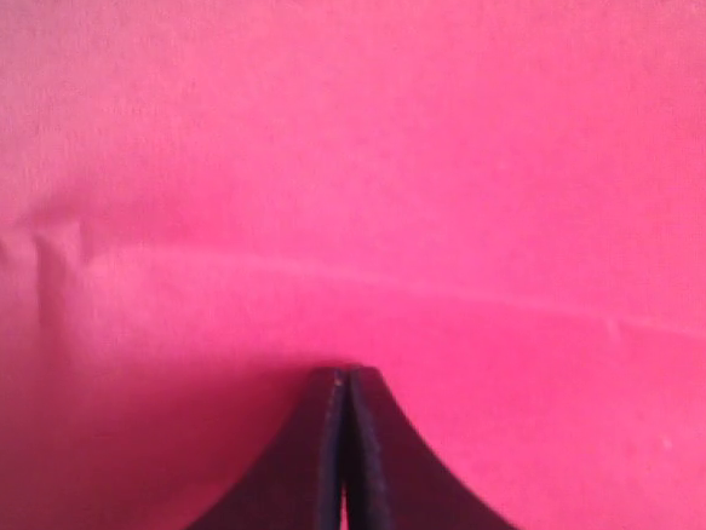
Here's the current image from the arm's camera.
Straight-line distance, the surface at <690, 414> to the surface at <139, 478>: 0.118 metres.
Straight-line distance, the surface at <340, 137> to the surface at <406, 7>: 0.035 metres.
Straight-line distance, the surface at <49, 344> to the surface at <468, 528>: 0.087 metres.
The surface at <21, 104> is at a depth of 0.119 metres.
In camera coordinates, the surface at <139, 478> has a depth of 0.115 metres.
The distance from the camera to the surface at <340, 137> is 0.130 metres.
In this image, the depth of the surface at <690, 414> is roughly 0.136 metres.
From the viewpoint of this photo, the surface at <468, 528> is 0.068 metres away.
